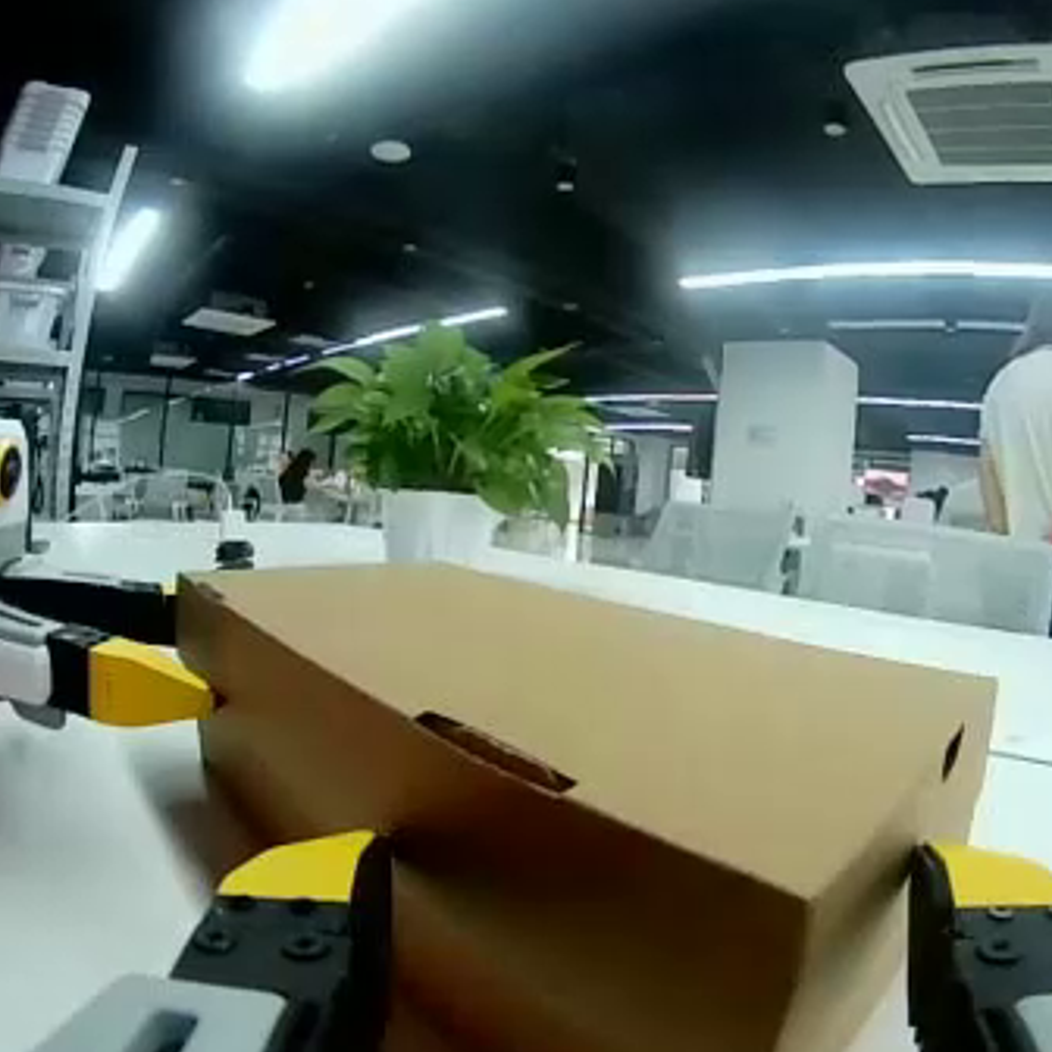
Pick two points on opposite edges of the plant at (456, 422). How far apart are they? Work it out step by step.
True size ≈ 16.4 cm
Edge pixels: (443, 490), (472, 349)
Size in the image = √((472 - 443)² + (490 - 349)²) = 144 px
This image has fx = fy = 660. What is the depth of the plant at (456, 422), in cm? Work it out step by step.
Distance = focal length × true size / size in the image = 660 × 16.4 / 144 = 75.2 cm
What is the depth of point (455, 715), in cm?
11.0
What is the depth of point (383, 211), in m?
3.291
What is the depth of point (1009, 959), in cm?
6.2
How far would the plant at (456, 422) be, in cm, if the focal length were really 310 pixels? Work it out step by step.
Distance = focal length × true size / size in the image = 310 × 16.4 / 144 = 35.3 cm
